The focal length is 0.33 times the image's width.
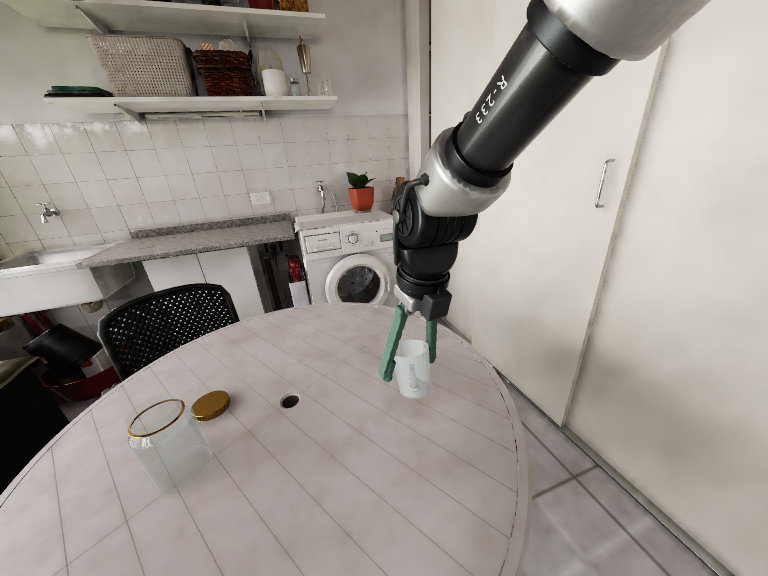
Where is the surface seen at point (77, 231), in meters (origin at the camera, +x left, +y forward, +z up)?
(1.882, 1.726, 0.347)

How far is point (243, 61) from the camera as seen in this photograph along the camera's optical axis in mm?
1486

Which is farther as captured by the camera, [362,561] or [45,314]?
[45,314]

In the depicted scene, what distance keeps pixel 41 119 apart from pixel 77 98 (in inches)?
17.41

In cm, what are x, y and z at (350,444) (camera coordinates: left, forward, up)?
(6.0, 49.9, -27.8)

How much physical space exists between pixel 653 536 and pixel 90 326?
312.4 centimetres

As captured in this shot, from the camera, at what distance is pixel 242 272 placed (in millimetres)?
1706

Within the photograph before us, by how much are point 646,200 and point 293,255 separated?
1954 mm

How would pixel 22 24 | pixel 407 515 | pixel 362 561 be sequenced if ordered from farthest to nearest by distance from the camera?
1. pixel 22 24
2. pixel 407 515
3. pixel 362 561

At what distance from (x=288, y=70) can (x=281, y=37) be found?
158 mm

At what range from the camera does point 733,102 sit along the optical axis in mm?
653

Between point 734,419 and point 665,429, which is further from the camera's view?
point 665,429

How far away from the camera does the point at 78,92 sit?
1.32 meters

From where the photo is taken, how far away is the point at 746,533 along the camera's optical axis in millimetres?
777

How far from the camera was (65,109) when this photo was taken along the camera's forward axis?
1.53m

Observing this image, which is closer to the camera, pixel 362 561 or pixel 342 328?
pixel 362 561

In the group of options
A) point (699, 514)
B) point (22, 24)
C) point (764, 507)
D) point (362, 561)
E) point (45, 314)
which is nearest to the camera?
point (362, 561)

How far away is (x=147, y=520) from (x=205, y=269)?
147.5cm

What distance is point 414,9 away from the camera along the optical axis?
1.75 m

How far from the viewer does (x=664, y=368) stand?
0.89 meters

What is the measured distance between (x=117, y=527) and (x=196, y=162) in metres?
1.97

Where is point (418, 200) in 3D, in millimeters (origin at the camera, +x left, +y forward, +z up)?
(-34, 276, 86)

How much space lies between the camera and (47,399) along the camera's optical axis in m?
1.33
